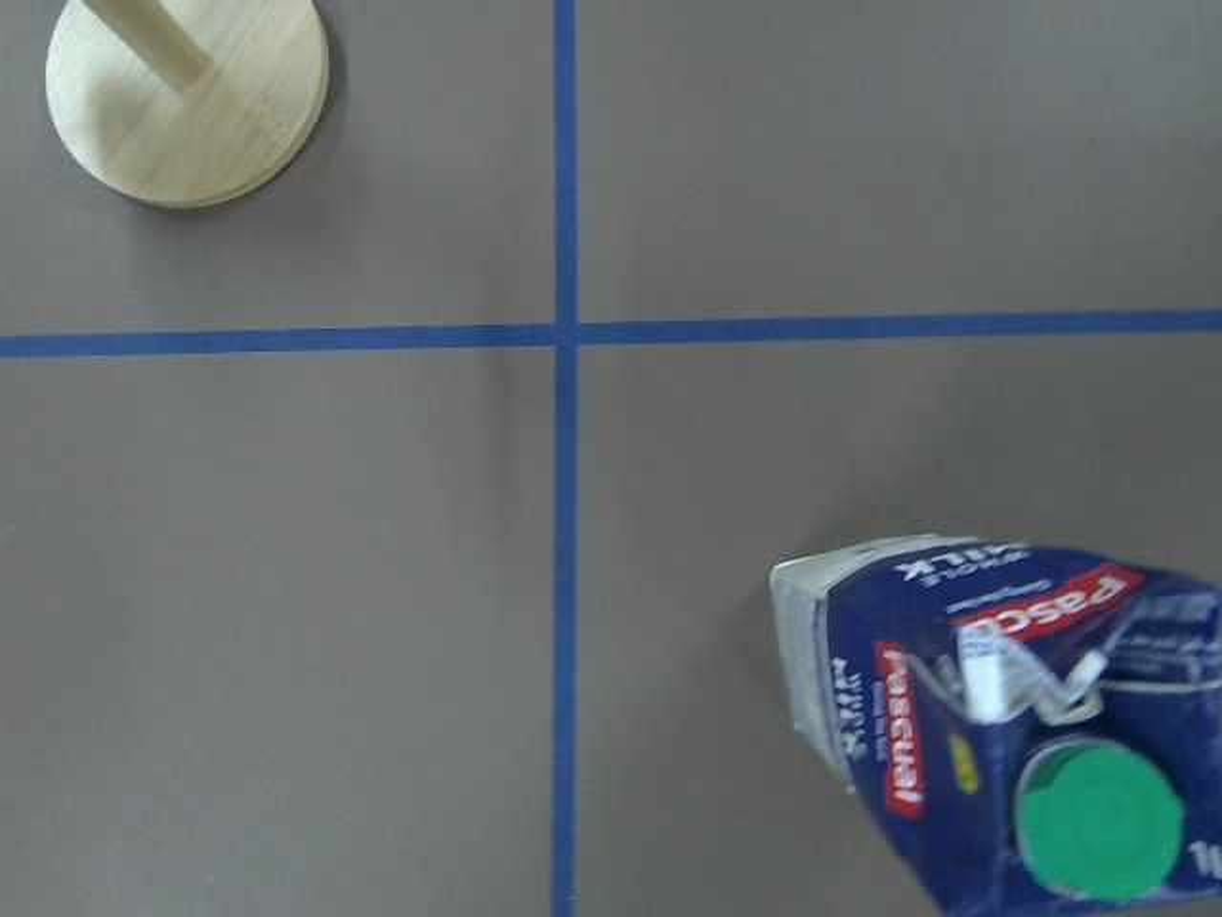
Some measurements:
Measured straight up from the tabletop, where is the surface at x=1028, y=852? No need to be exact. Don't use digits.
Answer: Twenty centimetres.
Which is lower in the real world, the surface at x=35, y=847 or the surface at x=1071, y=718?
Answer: The surface at x=35, y=847.
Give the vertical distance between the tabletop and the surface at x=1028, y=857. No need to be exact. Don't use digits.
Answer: Twenty centimetres.
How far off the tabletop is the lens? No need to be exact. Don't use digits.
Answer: Thirty-nine centimetres.
